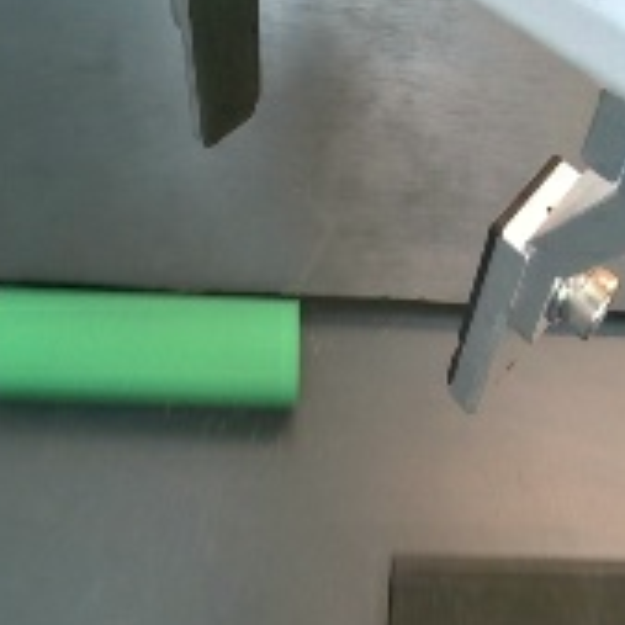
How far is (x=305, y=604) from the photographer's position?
0.235 meters

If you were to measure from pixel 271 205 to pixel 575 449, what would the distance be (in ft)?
0.581

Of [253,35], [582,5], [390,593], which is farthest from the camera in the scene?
[390,593]

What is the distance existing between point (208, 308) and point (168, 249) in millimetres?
46

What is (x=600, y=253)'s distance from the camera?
0.329 feet

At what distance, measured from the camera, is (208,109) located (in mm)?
170

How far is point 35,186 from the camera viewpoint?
0.299 meters

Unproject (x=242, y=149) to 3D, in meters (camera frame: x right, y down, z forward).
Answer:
(-0.037, -0.063, 0.303)

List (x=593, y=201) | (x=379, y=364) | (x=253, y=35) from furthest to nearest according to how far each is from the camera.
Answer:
(x=379, y=364) > (x=253, y=35) > (x=593, y=201)

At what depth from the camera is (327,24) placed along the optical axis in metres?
0.304

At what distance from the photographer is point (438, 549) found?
0.251 metres

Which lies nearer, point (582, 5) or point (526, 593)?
point (582, 5)

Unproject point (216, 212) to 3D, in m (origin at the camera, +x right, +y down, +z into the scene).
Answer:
(-0.050, -0.039, 0.304)

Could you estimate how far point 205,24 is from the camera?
15.5 cm

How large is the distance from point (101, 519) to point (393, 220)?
18.1cm

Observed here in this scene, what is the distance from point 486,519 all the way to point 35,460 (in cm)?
20.6

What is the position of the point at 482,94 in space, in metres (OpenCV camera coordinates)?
(0.089, -0.086, 0.309)

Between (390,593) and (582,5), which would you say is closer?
(582,5)

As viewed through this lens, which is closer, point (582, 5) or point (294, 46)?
point (582, 5)

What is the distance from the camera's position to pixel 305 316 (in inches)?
12.38

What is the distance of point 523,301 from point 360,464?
166 millimetres

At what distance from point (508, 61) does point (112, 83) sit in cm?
20.6

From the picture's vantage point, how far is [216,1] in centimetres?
15.5
